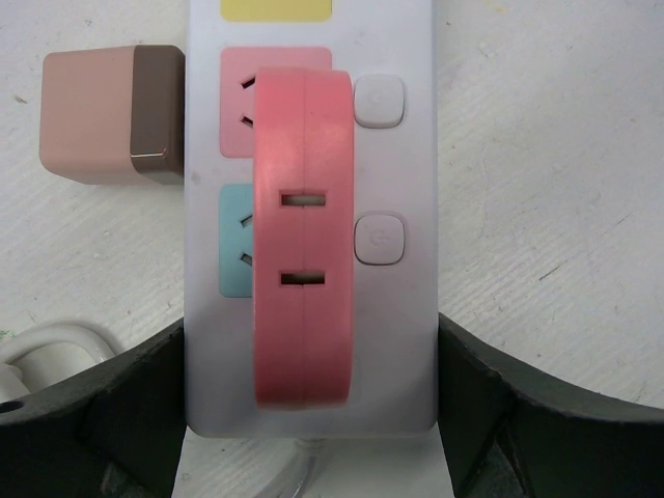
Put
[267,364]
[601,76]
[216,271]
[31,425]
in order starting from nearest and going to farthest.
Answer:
[31,425]
[267,364]
[216,271]
[601,76]

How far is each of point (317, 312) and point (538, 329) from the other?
0.095 m

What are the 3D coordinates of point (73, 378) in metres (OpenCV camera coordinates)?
(-0.060, 0.028, 0.090)

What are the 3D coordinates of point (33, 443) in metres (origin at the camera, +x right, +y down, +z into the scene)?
(-0.048, 0.030, 0.063)

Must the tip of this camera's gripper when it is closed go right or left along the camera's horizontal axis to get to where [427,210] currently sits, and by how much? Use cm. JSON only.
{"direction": "right", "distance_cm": 3.3}

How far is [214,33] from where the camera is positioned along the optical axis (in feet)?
0.367

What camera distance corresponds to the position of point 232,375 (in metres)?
0.111

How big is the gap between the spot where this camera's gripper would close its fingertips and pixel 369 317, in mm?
39

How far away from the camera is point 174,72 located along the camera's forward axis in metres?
0.119

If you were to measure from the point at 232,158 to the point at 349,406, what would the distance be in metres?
0.076

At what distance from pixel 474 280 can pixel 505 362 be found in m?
0.051

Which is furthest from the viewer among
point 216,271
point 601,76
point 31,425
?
point 601,76

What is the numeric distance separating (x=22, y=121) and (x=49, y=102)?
28 millimetres

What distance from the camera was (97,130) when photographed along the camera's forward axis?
0.391 feet

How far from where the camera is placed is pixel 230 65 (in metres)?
0.112

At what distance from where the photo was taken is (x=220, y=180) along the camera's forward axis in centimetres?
11.1

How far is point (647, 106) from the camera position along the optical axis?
5.58 inches

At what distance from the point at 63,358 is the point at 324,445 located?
0.324 feet

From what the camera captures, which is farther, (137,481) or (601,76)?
(601,76)

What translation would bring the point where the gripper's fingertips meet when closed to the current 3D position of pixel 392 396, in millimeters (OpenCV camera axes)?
(23, 16, -35)

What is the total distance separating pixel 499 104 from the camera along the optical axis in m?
0.142

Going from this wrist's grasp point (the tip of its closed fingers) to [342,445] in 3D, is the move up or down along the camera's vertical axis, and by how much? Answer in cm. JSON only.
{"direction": "down", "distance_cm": 4.5}

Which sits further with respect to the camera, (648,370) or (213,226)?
(648,370)

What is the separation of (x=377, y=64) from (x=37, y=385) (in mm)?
159

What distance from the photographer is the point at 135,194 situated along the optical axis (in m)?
0.143

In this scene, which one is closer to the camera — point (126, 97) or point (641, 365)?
point (126, 97)

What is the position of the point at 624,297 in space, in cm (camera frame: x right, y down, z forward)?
(10.2, 1.6, 14.3)
